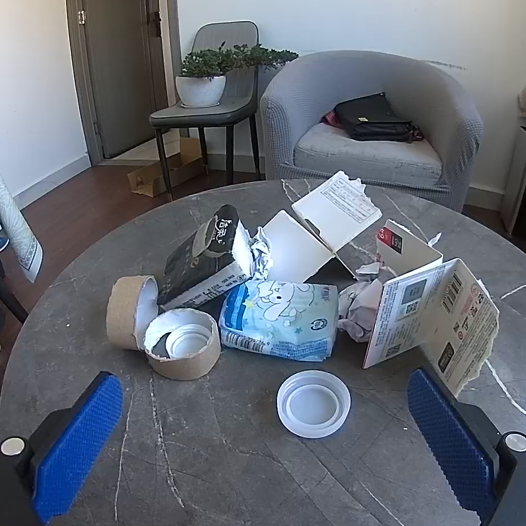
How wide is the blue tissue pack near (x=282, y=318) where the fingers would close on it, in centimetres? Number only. 7.4
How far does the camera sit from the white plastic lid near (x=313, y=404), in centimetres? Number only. 18.7
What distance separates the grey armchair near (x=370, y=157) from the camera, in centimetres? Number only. 102.0
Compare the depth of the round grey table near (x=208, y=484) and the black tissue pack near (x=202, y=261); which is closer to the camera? round grey table
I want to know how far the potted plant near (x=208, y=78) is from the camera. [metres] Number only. 1.288
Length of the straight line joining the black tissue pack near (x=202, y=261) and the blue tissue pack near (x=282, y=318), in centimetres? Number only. 6.5
